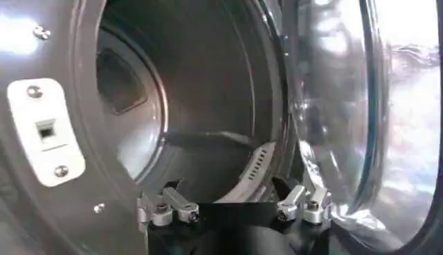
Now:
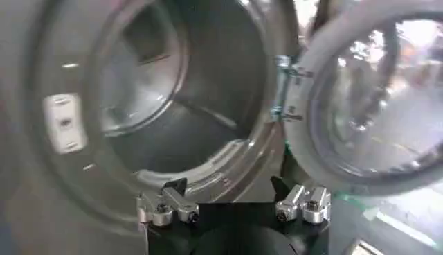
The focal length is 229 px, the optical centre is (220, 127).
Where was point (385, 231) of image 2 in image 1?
out of view
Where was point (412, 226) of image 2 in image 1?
out of view
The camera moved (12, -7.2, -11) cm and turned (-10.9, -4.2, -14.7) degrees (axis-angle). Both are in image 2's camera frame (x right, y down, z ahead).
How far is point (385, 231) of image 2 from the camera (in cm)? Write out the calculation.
Same point in image 1: out of view, so can't triangulate
Estimated depth ≈ 84.1 cm
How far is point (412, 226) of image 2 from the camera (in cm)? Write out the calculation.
Same point in image 1: out of view, so can't triangulate
Estimated depth ≈ 84.9 cm
